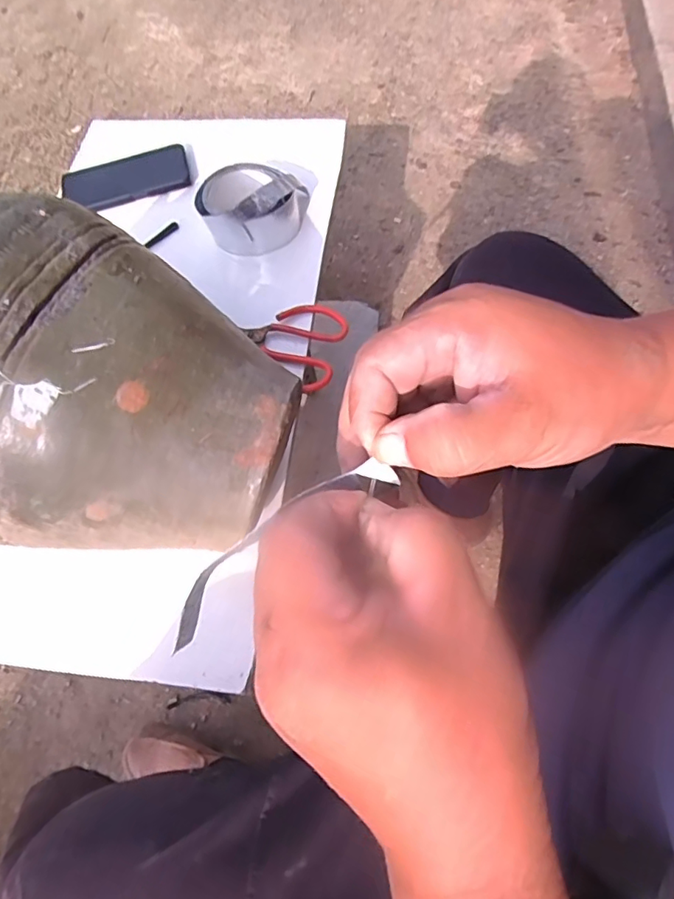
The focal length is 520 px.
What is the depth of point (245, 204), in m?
0.58
